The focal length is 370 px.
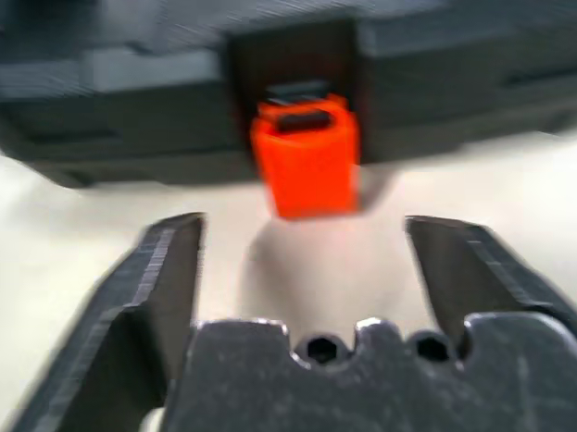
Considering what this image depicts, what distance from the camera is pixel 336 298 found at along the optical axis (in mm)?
117

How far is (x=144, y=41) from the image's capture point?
3.98 inches

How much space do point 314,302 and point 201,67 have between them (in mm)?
77

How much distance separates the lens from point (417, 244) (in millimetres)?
100

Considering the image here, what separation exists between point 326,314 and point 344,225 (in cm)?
3.2

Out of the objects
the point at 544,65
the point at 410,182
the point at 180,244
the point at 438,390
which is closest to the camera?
the point at 438,390

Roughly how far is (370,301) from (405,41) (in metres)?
0.075

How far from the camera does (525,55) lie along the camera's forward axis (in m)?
0.099

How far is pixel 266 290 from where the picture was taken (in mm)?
120

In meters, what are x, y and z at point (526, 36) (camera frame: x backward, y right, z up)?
(-0.094, 0.061, 0.046)

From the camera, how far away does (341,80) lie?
10.7cm

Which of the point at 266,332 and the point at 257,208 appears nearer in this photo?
the point at 266,332

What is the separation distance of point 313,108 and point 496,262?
0.063 meters

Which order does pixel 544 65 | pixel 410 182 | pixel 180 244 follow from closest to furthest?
pixel 180 244 < pixel 544 65 < pixel 410 182

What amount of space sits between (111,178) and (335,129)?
0.303 ft

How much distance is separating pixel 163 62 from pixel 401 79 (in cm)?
6.5

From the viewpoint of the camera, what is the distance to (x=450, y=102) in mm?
109

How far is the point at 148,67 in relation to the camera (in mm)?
98

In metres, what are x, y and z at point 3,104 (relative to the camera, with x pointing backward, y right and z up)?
(-0.106, -0.085, 0.033)

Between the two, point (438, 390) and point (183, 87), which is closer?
point (438, 390)

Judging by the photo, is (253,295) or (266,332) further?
(253,295)

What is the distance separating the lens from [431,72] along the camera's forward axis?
0.100 meters

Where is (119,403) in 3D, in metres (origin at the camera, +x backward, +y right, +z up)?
(-0.060, -0.028, -0.031)
